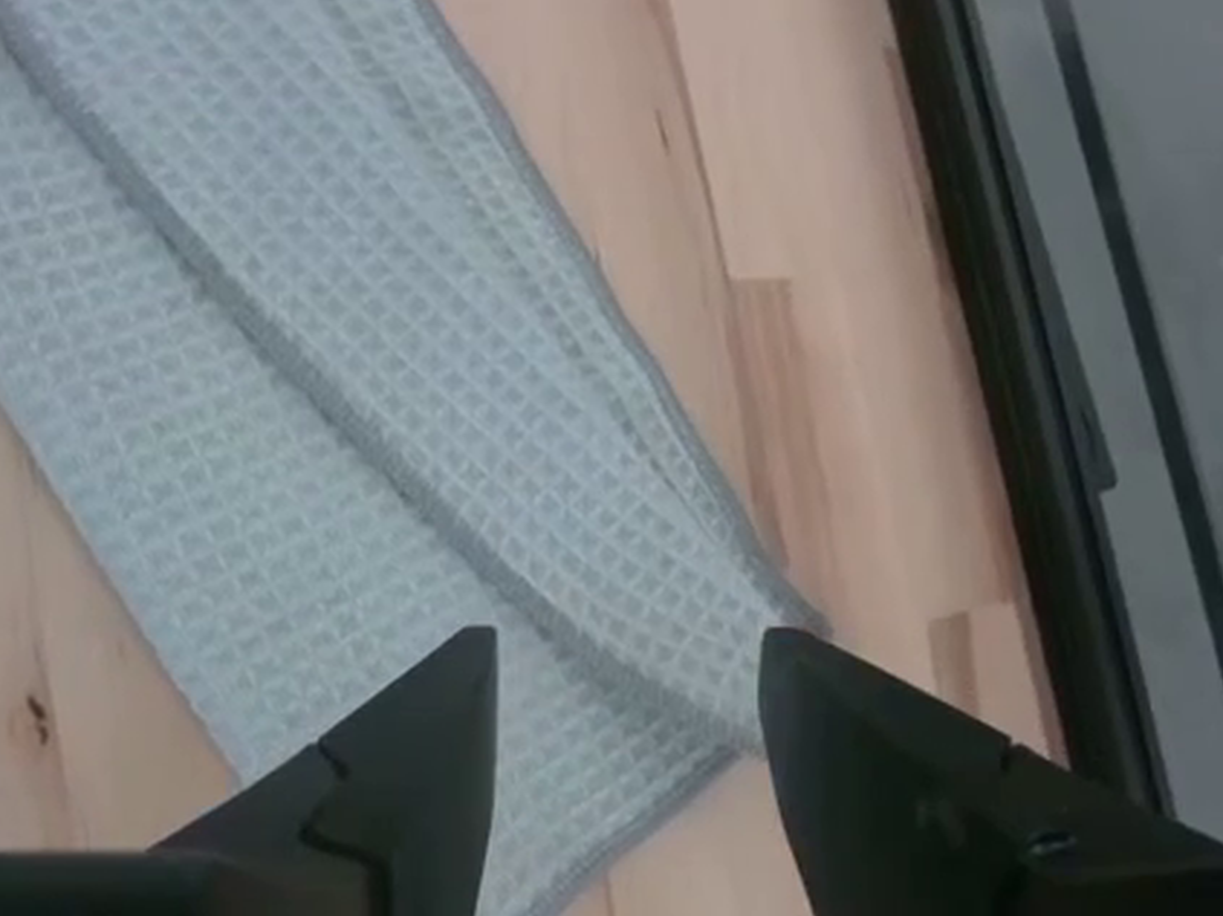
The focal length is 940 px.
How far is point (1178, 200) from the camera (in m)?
1.81
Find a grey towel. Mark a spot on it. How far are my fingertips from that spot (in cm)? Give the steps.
Where the fingertips would meet: at (632, 659), depth ≈ 10.9 cm
Grey towel: at (264, 281), depth ≈ 23.8 cm
Forward = object depth - fingertip depth = 23.8 - 10.9 = 12.9 cm
Right of the fingertips ≈ -8.1 cm
Down from the fingertips ≈ -7.4 cm
Straight-line distance = sqrt(forward^2 + right^2 + down^2) = sqrt(12.9^2 + (-8.1)^2 + (-7.4)^2) = 16.9 cm
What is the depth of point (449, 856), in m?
0.08
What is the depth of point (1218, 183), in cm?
186.6
